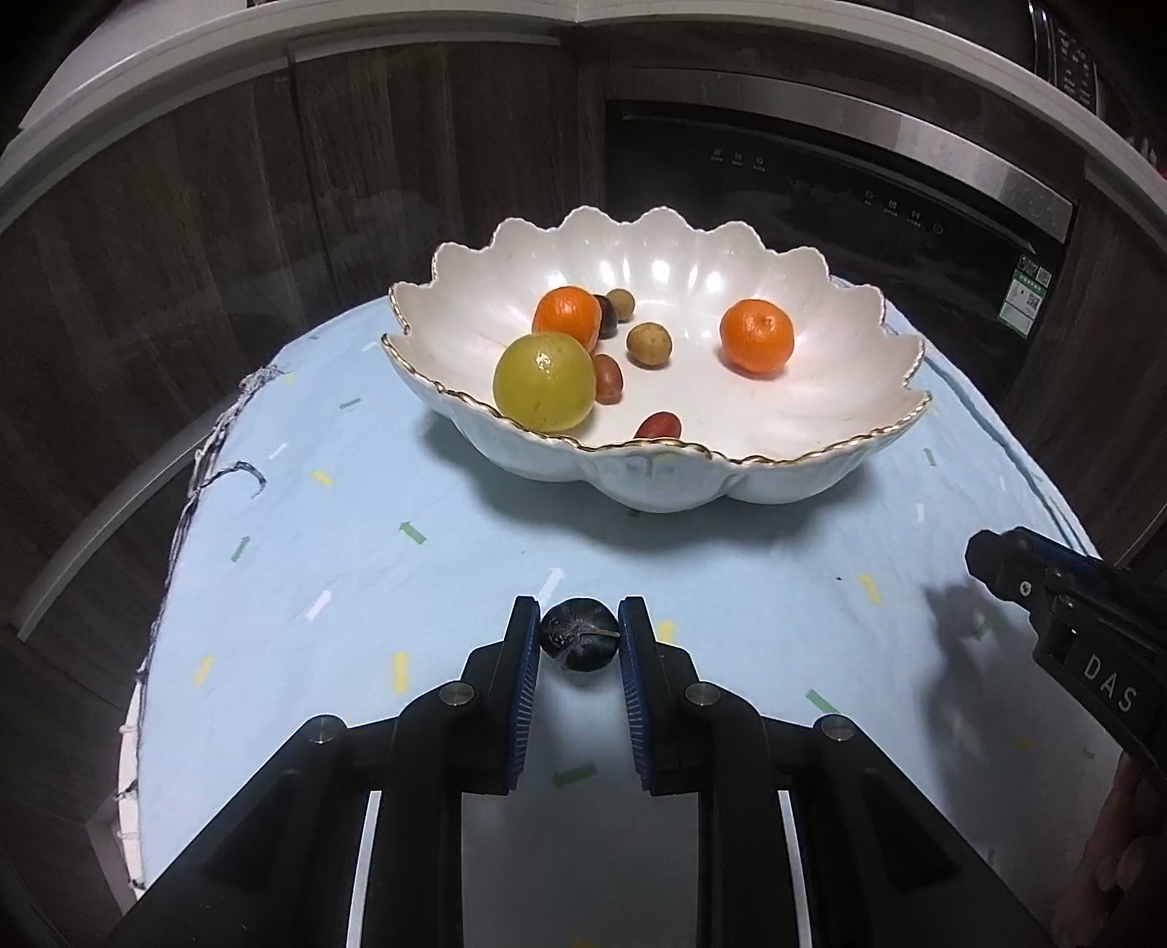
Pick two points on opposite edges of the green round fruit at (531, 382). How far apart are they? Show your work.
Actual size ≈ 4.6 cm
Edges: (493, 382), (595, 382)
Apparent size = 595 − 493 = 102 px
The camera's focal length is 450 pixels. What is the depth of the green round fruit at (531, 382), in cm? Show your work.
Distance = focal length × actual size ÷ apparent size = 450 × 4.6 ÷ 102 = 20.3 cm
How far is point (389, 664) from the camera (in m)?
0.145
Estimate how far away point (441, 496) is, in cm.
19.8
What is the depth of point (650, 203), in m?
0.512
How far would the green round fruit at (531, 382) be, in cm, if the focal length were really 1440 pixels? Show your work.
Distance = focal length × actual size ÷ apparent size = 1440 × 4.6 ÷ 102 = 64.9 cm
